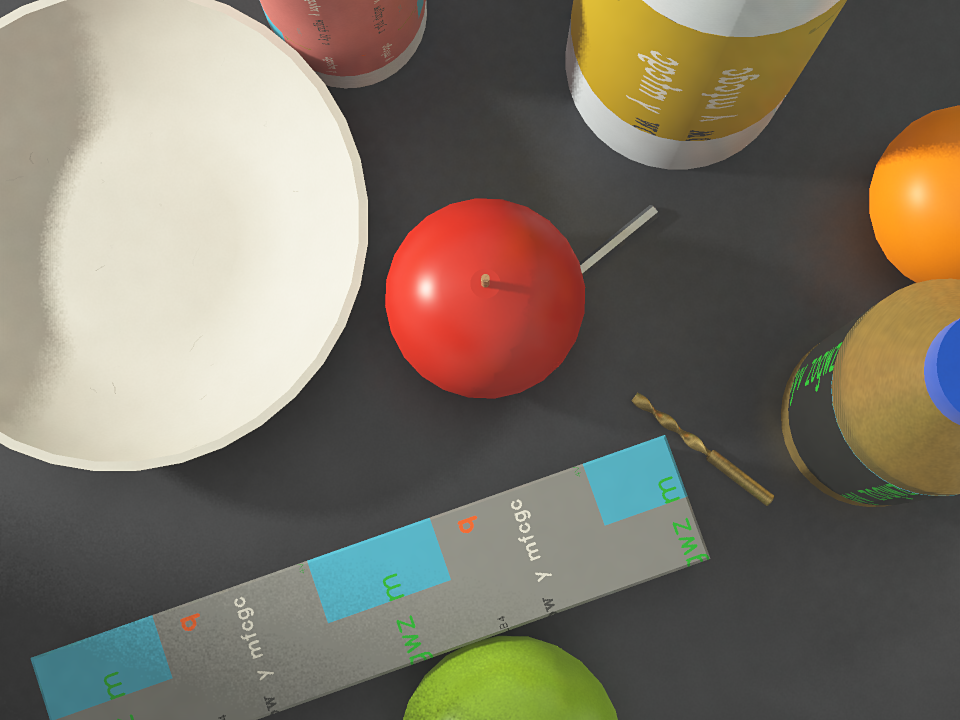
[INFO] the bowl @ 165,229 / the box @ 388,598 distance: 15.0cm
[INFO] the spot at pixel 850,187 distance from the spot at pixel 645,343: 8.8cm
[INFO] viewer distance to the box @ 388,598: 54.0cm
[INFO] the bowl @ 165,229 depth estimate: 59.5cm
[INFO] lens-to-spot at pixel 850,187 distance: 60.1cm
